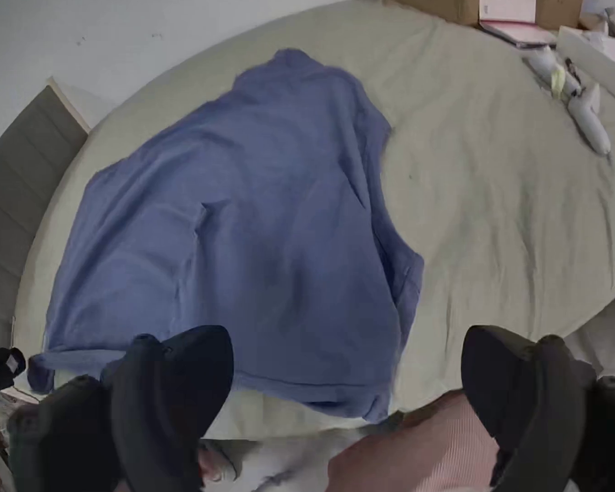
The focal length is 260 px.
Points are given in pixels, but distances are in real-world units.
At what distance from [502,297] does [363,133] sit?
0.706ft

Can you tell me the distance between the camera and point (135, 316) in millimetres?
244

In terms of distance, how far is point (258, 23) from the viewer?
29.56 inches

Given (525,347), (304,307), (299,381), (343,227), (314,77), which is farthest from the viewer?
(314,77)

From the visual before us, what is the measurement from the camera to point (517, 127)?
210mm

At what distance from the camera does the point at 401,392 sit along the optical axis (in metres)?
0.153

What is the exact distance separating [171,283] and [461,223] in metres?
0.280

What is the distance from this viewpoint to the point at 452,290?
16.8 centimetres

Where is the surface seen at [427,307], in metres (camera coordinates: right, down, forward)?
(0.085, 0.046, 0.169)

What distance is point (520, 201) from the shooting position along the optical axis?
0.577 ft

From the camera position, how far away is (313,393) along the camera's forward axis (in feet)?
0.544

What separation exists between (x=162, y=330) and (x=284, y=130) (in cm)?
26.3

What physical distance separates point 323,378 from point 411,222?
0.141 metres

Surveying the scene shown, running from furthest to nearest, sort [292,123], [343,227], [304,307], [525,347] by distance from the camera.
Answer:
[292,123]
[343,227]
[304,307]
[525,347]

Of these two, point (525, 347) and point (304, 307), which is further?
point (304, 307)

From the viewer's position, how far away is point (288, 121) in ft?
0.987

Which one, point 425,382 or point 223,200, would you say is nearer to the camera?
point 425,382

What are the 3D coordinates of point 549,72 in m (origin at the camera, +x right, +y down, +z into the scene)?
(0.376, -0.266, 0.214)

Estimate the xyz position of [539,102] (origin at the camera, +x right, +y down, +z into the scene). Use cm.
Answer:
(31.6, -19.2, 21.6)

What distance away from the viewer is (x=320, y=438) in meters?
0.159

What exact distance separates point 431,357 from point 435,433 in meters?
0.055

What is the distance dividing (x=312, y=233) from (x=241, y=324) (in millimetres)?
98

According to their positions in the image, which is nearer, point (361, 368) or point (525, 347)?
point (525, 347)
